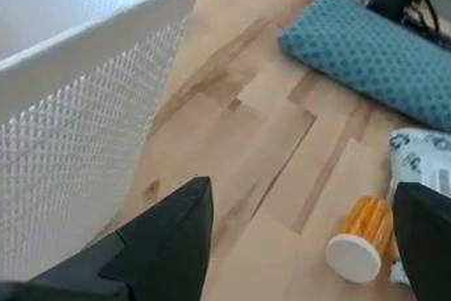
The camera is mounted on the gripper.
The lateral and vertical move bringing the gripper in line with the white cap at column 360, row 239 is 6.8 centimeters to the right and 15.6 centimeters down.
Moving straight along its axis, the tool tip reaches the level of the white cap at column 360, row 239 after 20.1 centimeters.
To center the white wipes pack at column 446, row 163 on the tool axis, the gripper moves 18.8 centimeters to the right and 14.6 centimeters down.
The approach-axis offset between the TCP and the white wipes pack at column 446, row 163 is 32.8 centimeters.
